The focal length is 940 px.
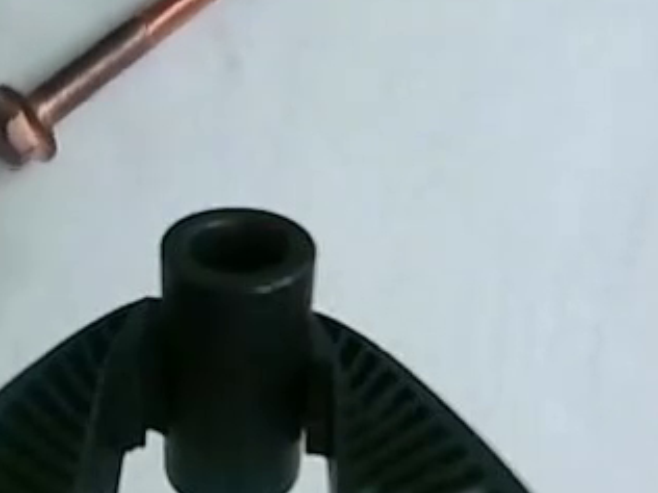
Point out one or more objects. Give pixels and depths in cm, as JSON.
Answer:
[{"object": "black sleeve", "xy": [240, 329], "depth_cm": 12.3}]

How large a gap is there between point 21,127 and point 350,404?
123 mm

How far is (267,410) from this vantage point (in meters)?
0.132

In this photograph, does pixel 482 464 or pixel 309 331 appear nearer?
pixel 482 464

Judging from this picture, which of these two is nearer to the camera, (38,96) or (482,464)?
(482,464)

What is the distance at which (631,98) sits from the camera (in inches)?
11.65

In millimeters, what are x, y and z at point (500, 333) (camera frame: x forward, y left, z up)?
(259, -46, -24)

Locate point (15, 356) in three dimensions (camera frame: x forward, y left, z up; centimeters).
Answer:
(20.9, 7.1, -2.5)

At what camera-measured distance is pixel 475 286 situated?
0.852 feet

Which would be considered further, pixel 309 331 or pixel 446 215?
pixel 446 215

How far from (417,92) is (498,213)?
41 mm

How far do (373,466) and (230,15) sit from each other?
6.75 inches

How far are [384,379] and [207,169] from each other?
0.127m

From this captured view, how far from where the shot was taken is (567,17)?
0.962 ft

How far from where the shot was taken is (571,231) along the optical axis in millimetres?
276

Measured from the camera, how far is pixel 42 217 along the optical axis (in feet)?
0.714

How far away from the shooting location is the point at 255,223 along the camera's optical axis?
0.442 ft

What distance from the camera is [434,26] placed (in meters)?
0.273
